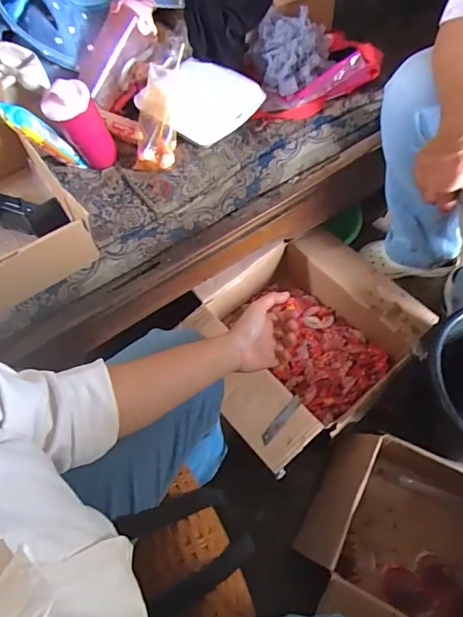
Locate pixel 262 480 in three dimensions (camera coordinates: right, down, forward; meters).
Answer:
(0.060, 0.331, 0.826)

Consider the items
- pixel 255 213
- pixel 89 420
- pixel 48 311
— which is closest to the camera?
pixel 89 420

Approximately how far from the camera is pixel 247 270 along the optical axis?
92.0 cm

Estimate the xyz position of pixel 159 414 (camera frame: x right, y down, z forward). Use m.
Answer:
(-0.076, 0.112, 0.454)

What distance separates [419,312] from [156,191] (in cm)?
56.1

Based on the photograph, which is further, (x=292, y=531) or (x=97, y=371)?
(x=292, y=531)

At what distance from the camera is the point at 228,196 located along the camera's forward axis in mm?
751

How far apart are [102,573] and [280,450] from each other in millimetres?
506

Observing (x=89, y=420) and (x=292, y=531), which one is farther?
(x=292, y=531)

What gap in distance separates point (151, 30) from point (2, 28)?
0.260 metres

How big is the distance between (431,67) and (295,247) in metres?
0.395

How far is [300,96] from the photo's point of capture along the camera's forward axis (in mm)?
816

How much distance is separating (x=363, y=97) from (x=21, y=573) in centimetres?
88.7

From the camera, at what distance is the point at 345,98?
826 mm

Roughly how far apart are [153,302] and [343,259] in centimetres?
42.9

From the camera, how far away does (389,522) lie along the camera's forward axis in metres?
0.791

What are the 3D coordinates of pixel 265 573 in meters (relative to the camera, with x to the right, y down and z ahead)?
(0.059, 0.460, 0.746)

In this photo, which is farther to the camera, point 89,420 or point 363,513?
point 363,513

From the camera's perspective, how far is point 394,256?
3.251ft

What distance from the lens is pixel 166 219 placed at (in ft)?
2.356

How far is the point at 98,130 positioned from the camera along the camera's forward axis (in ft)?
2.493

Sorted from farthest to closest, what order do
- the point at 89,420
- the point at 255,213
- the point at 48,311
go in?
the point at 255,213
the point at 48,311
the point at 89,420

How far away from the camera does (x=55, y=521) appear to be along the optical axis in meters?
0.276
